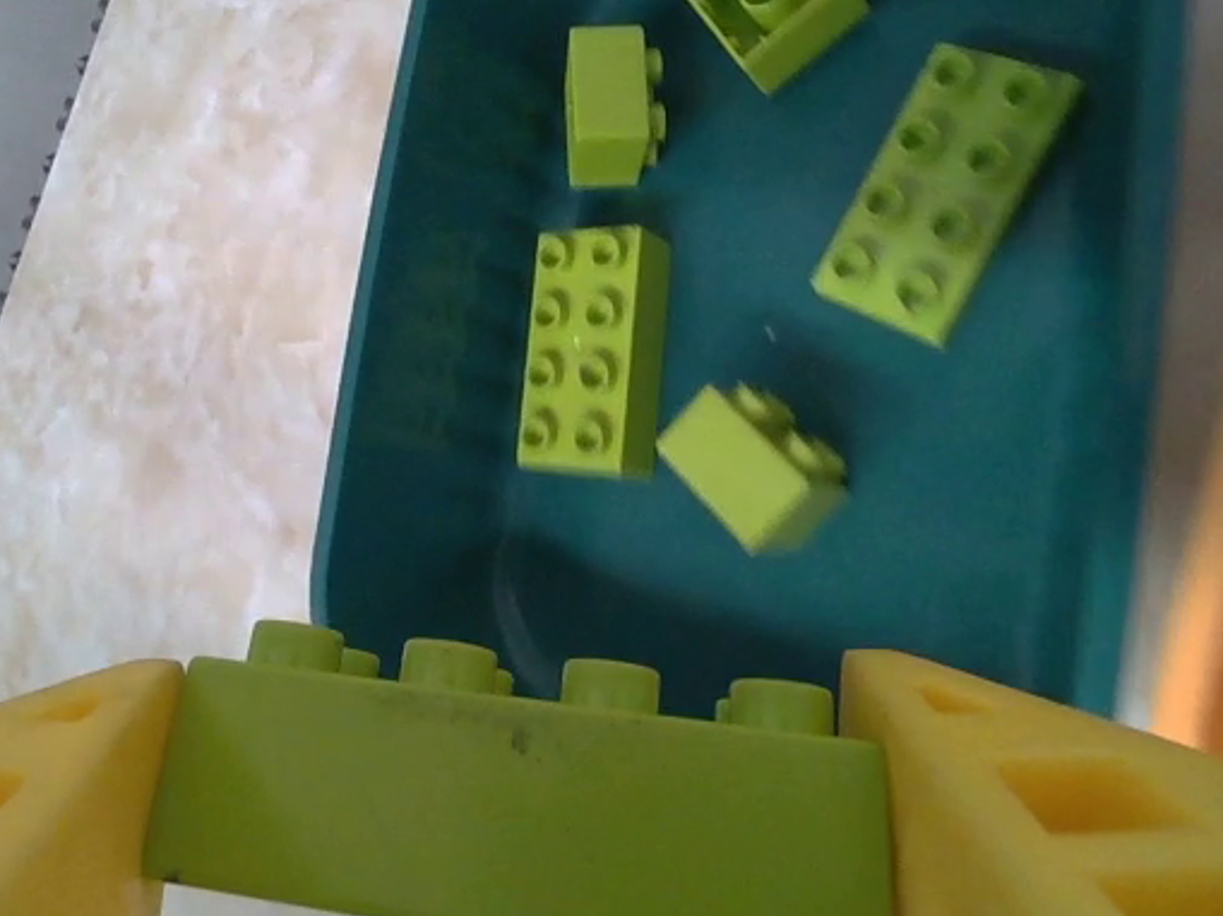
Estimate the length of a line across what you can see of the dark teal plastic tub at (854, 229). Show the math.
True span ~ 16.4 cm
Edges: (379, 182), (1163, 261)
Apparent span = sqrt((1163 - 379)**2 + (261 - 182)**2) = 788 px
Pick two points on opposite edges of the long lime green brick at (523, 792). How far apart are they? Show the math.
True span ~ 6.2 cm
Edges: (169, 752), (890, 835)
Apparent span = sqrt((890 - 169)**2 + (835 - 752)**2) = 726 px
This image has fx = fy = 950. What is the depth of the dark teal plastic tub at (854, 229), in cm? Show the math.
Distance = focal length * true span / apparent span = 950 * 16.4 / 788 = 19.8 cm
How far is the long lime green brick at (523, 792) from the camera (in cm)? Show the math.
Distance = focal length * true span / apparent span = 950 * 6.2 / 726 = 8.1 cm
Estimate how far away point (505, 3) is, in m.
0.257
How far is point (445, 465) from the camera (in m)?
0.256
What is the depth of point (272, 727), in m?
0.083
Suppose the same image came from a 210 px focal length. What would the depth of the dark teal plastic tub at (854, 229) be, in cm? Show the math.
Distance = focal length * true span / apparent span = 210 * 16.4 / 788 = 4.4 cm
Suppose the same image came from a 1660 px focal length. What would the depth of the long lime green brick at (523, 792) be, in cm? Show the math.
Distance = focal length * true span / apparent span = 1660 * 6.2 / 726 = 14.2 cm
